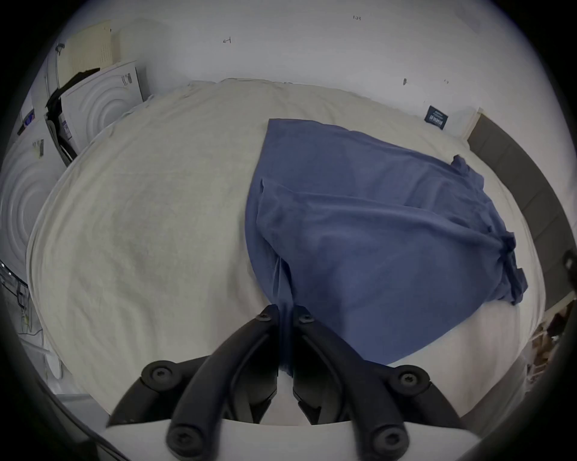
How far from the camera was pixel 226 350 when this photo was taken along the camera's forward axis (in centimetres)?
6.3

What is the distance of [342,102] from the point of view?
17.09 inches

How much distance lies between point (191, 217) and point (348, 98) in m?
0.70

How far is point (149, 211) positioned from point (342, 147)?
284 millimetres

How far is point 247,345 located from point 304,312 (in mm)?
47

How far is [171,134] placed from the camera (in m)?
0.25

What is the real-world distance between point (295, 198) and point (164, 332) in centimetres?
18.1

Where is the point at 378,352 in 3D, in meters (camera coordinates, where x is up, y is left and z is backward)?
(-0.113, -0.083, -0.119)

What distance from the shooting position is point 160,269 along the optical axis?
0.12 meters

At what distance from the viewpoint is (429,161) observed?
0.29m

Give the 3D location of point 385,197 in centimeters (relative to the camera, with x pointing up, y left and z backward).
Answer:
(4.7, -13.2, -20.6)

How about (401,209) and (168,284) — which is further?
(401,209)

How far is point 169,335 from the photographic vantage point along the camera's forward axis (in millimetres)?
95

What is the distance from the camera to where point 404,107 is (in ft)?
2.23

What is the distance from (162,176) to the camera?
18.1 centimetres

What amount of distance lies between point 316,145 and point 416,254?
0.670 feet

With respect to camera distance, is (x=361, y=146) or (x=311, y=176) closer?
(x=311, y=176)

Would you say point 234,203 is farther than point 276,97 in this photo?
No

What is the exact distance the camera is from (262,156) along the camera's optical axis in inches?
8.24

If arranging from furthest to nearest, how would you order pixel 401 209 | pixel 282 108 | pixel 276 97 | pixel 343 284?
1. pixel 276 97
2. pixel 282 108
3. pixel 401 209
4. pixel 343 284

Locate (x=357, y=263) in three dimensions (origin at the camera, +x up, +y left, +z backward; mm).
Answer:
(-31, -67, -156)

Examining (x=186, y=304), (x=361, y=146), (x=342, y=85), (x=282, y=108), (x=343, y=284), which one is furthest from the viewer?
(x=342, y=85)

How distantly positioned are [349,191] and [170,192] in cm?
21.9
